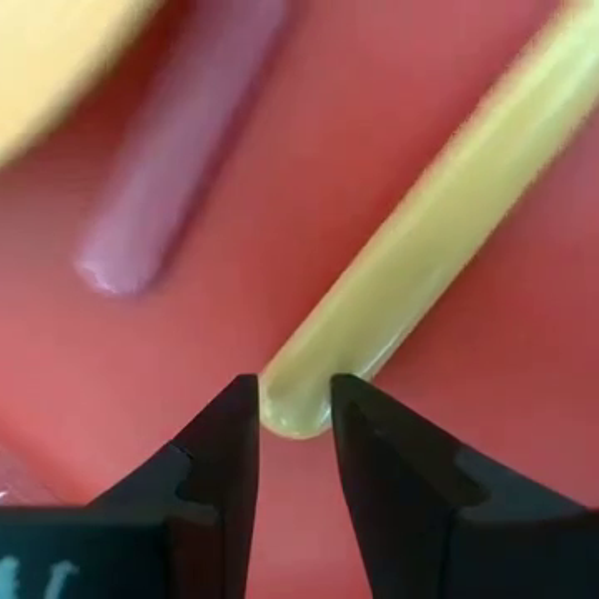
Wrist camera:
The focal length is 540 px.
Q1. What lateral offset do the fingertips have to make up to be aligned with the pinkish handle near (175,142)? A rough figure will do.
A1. left 2 cm

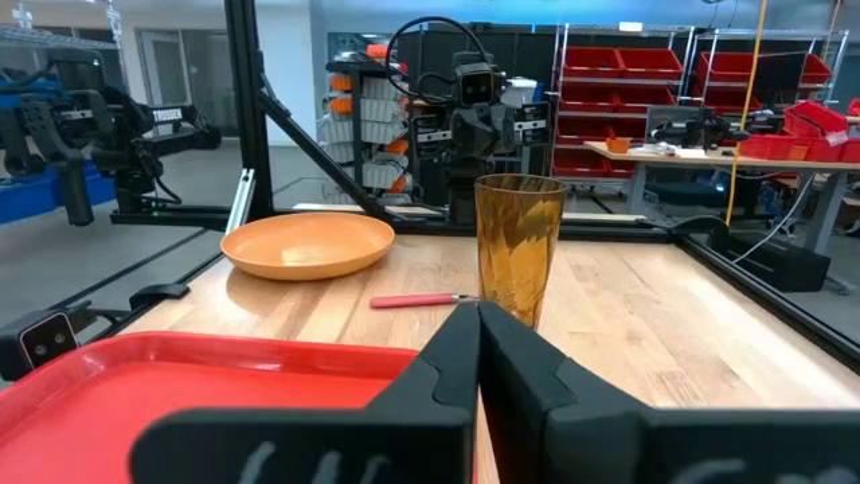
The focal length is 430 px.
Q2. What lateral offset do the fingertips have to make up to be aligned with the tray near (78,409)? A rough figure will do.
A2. left 28 cm

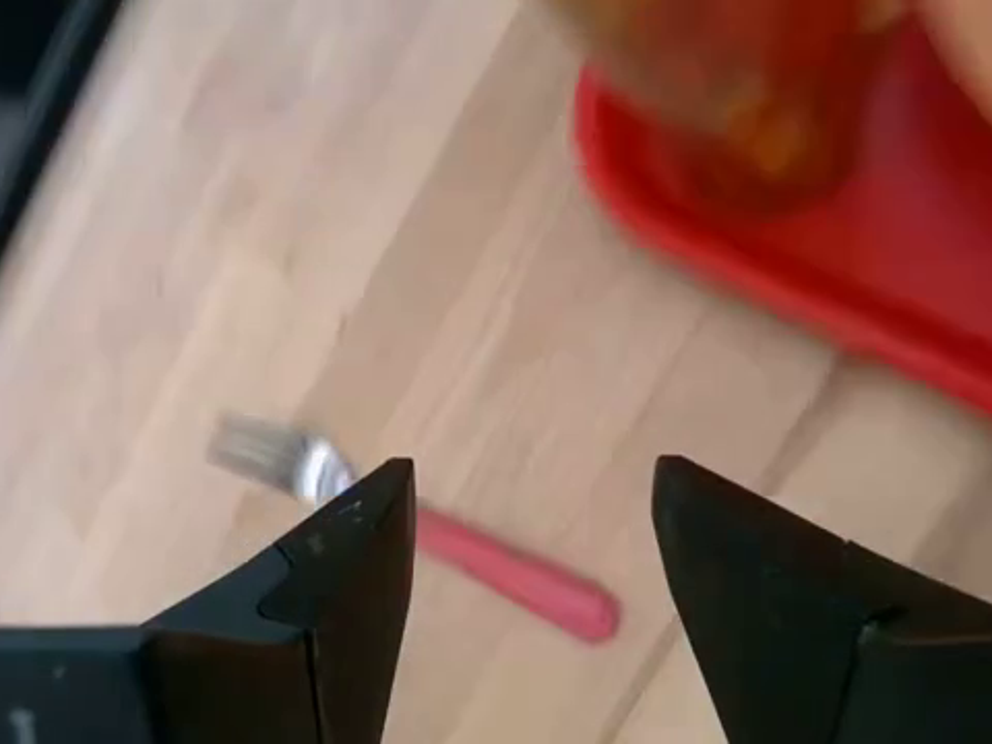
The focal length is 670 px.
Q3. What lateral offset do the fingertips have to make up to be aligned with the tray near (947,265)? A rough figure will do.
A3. right 14 cm

